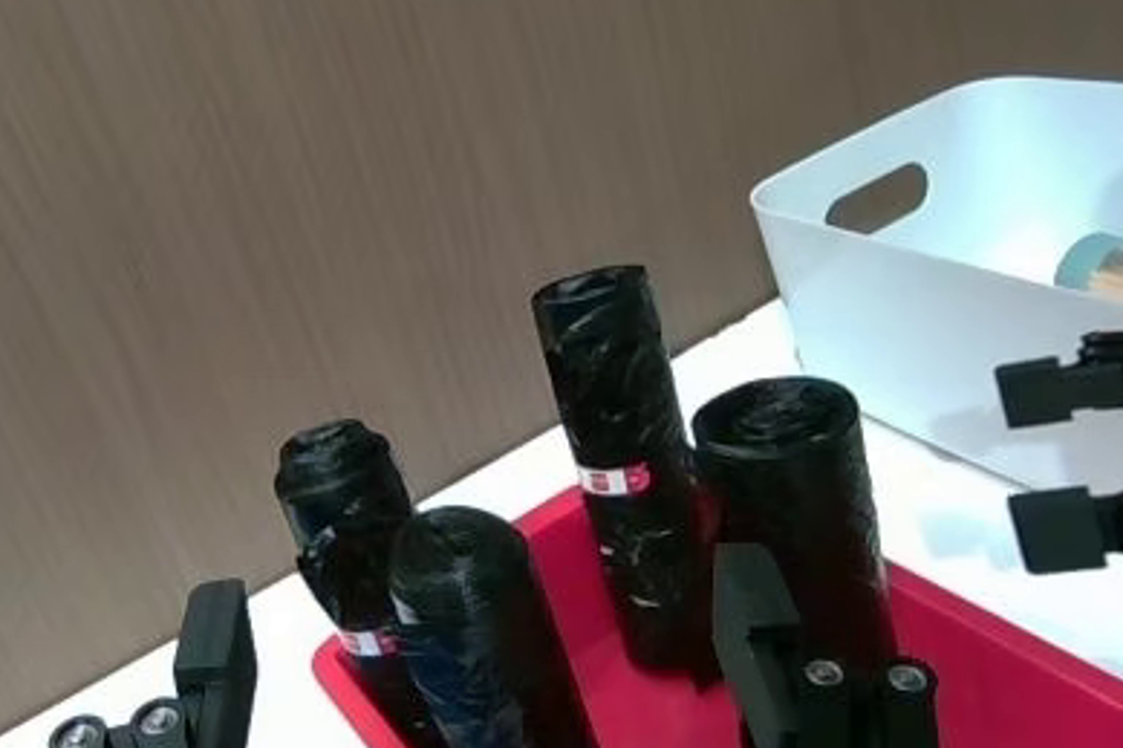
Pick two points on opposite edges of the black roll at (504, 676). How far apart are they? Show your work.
Real size ≈ 4.1 cm
Edge pixels: (428, 704), (564, 656)
Size in the image = sqrt((564 - 428)^2 + (704 - 656)^2) = 144 px
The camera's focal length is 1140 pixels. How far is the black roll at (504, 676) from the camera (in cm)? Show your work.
Depth = focal length * real size / size in the image = 1140 * 4.1 / 144 = 32.5 cm
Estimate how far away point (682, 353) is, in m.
0.709
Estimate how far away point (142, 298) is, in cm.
55.4
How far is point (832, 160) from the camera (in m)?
0.626
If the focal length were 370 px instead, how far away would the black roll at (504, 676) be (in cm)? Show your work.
Depth = focal length * real size / size in the image = 370 * 4.1 / 144 = 10.5 cm
